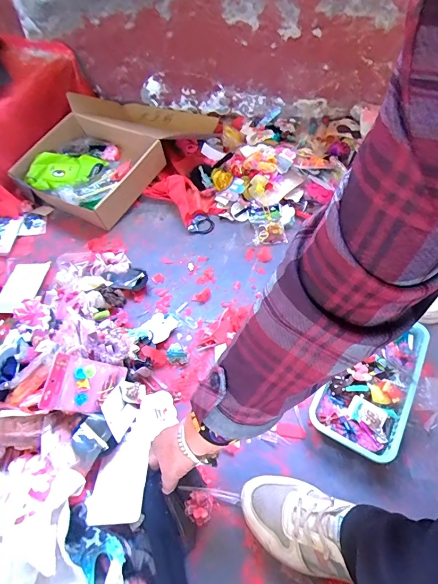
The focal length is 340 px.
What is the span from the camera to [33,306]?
65.9 cm

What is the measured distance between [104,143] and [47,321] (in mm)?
622

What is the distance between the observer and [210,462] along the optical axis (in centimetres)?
40.4

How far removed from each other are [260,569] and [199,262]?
563 millimetres

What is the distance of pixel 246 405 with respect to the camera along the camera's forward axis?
333 mm

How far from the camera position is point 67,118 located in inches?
38.76

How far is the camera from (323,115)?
111.0 centimetres

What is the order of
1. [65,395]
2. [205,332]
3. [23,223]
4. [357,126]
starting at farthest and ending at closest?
1. [357,126]
2. [23,223]
3. [205,332]
4. [65,395]

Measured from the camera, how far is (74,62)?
113.6 centimetres

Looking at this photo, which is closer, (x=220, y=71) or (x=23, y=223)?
(x=23, y=223)

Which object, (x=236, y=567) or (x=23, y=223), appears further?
(x=23, y=223)

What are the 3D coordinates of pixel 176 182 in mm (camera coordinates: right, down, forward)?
(-111, -285, 880)

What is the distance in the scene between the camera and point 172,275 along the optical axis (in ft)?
2.51

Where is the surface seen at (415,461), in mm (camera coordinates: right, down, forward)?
(302, 261, 518)

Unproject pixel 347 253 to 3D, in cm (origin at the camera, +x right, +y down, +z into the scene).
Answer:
(8.9, -2.7, 23.5)

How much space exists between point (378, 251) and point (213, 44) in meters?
1.07

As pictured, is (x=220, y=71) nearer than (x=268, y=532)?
No

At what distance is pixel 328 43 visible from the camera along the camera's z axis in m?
0.97

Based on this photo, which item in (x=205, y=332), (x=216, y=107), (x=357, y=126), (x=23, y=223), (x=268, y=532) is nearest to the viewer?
(x=268, y=532)

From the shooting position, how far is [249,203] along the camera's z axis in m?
0.86

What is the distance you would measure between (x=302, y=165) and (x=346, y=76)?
16.14 inches

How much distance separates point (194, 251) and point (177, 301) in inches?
5.83

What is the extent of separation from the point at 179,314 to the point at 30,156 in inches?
25.51
